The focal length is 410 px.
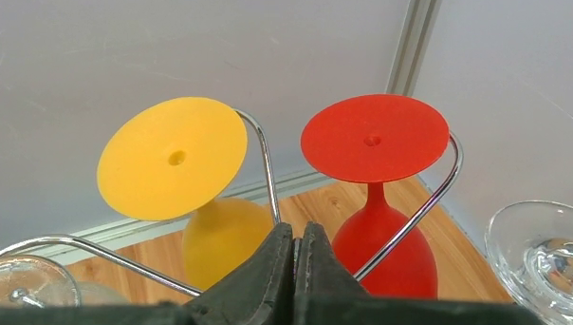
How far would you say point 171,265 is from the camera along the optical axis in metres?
0.54

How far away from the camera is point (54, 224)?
59.9cm

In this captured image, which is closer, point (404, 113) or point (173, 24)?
point (404, 113)

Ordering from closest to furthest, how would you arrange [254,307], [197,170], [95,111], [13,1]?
1. [254,307]
2. [197,170]
3. [13,1]
4. [95,111]

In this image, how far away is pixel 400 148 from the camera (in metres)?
0.19

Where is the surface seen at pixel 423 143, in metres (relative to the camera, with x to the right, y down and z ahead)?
(0.065, -0.009, 0.190)

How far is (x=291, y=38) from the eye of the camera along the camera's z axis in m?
0.54

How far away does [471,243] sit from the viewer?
581mm

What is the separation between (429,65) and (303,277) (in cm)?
58.5

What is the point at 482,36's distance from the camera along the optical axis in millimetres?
504

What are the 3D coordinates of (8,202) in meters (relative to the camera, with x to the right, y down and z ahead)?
(-0.364, 0.054, 0.548)

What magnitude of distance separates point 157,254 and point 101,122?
184mm

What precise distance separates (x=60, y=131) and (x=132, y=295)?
21.8cm

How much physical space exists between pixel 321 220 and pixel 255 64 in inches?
9.46

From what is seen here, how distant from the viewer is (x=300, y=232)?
582mm

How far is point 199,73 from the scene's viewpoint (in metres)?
0.53

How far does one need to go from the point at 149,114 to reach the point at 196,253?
0.255 ft

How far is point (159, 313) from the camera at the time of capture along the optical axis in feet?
0.11

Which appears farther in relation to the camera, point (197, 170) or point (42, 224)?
point (42, 224)

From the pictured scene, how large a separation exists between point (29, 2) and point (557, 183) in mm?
587

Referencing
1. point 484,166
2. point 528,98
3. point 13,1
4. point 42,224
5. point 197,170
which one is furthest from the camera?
point 42,224

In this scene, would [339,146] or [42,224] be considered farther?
[42,224]

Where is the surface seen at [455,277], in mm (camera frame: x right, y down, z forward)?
(233, 158, 539)
